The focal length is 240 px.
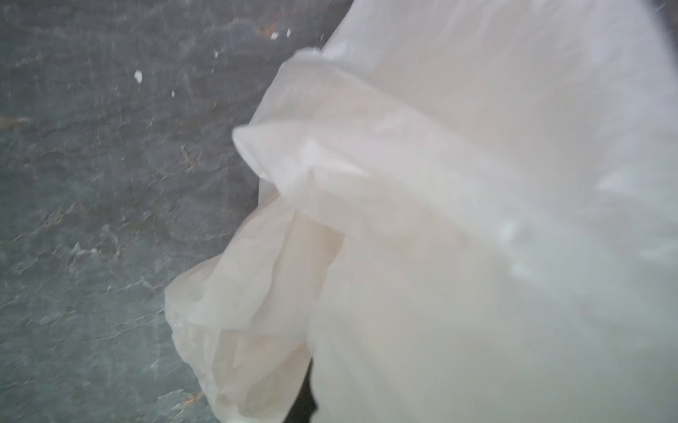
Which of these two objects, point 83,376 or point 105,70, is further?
point 105,70

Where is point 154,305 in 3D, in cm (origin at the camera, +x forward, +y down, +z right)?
(19.9, 8.1, -15.4)

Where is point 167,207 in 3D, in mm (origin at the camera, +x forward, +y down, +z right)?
(209, 4, -151)

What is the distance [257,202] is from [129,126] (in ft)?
0.432

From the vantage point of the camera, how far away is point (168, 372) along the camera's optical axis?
0.636ft

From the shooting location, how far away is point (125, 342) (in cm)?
19.3

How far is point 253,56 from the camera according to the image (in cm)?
23.4

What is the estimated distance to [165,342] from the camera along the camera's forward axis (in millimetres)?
196

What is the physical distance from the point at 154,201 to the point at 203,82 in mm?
112

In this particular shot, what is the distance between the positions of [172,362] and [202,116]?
200mm

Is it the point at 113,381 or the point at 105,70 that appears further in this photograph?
the point at 105,70

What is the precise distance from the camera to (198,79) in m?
0.225

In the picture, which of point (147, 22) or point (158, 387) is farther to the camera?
point (147, 22)

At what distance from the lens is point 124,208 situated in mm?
205

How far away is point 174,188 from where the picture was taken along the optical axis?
21.1cm

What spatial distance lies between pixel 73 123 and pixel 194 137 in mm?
102

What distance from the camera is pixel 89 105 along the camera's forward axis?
0.212 m

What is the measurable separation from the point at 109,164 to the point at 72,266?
0.274 feet

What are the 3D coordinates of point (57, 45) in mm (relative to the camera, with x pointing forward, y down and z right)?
(215, -133, -256)

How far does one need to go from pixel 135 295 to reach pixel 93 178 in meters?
0.102

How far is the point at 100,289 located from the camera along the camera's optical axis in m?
0.196
